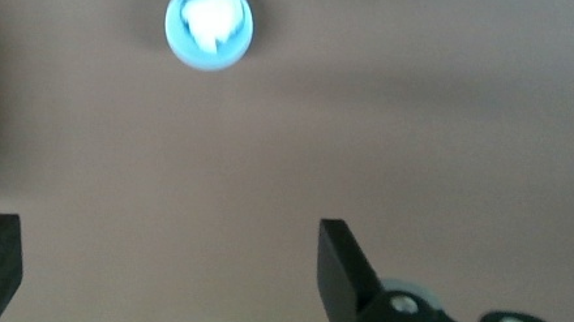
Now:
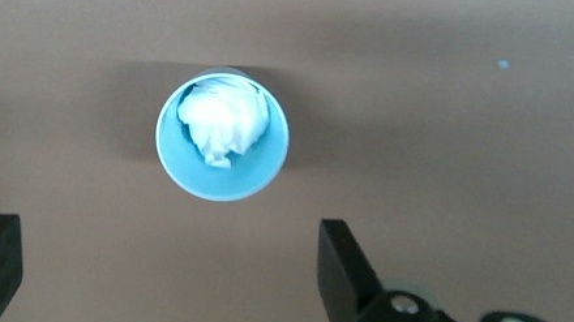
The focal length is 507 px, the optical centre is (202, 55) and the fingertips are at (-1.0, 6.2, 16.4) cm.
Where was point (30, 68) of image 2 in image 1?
out of view
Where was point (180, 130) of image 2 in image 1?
[182, 27]
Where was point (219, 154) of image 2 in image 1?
[208, 42]
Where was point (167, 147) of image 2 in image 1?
[173, 37]
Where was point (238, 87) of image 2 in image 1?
out of view
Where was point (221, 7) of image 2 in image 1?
out of view
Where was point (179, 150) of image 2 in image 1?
[181, 39]
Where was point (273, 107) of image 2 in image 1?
[243, 7]
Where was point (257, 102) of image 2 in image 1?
[234, 5]
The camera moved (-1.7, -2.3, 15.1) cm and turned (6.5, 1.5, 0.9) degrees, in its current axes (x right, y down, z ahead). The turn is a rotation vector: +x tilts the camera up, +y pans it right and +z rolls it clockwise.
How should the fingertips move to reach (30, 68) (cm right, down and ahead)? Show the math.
In image 1: out of view, so can't triangulate
Estimated depth: about 37.5 cm
Right of the camera = (x - centre x) * depth / focal length = (30 - 202) * 37.5 / 507 = -12.7 cm
Down from the camera = (y - centre y) * depth / focal length = (68 - 55) * 37.5 / 507 = 1.0 cm
Offset = (right, down, depth) - fingertips = (-12.7, 1.0, 37.5) - (-1.0, 6.2, 16.4) = (-11.7, -5.2, 21.1) cm
Would closing now pinch that exact spot? no
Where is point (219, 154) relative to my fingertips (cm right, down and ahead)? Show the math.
In image 1: (208, 42)
Lens distortion: small
Corrected for the turn = (208, 42) rotated by (-6.5, -1.5, -0.9) degrees = (195, 100)
Parallax in y = 100 - 154 = -54 px
Pixels from centre = 100 - 55 = 45 px
Depth = (focal length * move down - pixels from centre * move ahead) / parallax = (507 * (-2.3) - 45 * 15.1) / (-54) = (-1166.1 - 679.5) / (-54) = -1845.6 / (-54) = 34.2 cm
Right of the camera = (x - centre x) * depth / focal length = (219 - 202) * 34.2 / 507 = 1.1 cm
Down from the camera = (y - centre y) * depth / focal length = (154 - 55) * 34.2 / 507 = 6.7 cm
Offset = (right, down, depth) - fingertips = (1.1, 6.7, 34.2) - (-1.0, 6.2, 16.4) = (2.1, 0.5, 17.8) cm
Would closing now pinch that exact spot? no
